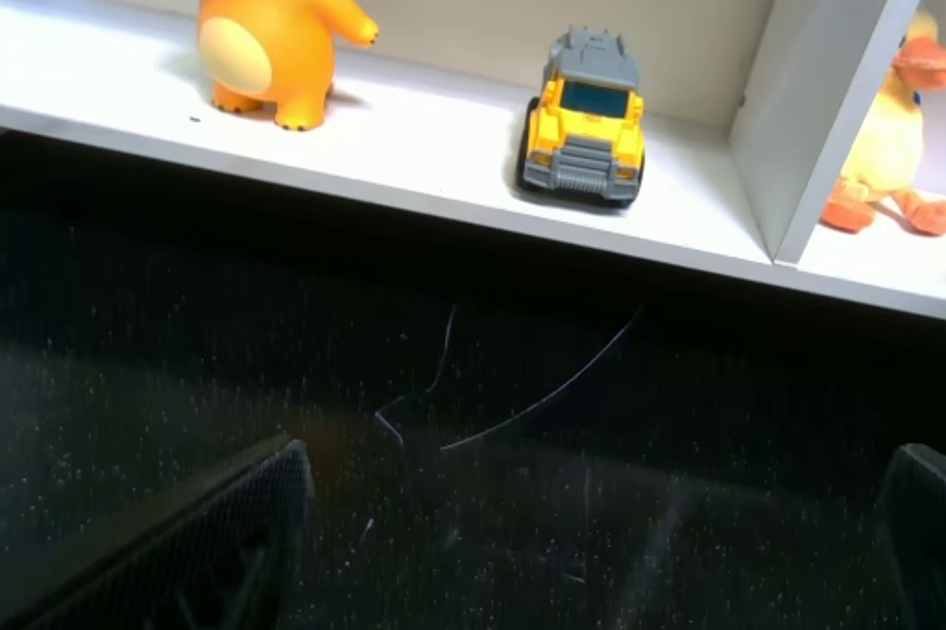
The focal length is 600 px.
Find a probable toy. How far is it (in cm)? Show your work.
Pixel: (582, 143)
Edge pixels: (531, 104), (638, 124)
Span in the image = √((638 − 531)² + (124 − 104)²) = 109 px
Physical span ≈ 5.5 cm
Depth = focal length × physical span ÷ span in the image = 600 × 5.5 ÷ 109 = 30.3 cm
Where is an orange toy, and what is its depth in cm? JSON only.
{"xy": [274, 8], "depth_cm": 28.6}
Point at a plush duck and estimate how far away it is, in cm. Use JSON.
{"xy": [882, 161], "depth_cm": 35.1}
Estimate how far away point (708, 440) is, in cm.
32.5
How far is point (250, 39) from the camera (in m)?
0.287
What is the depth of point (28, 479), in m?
0.237
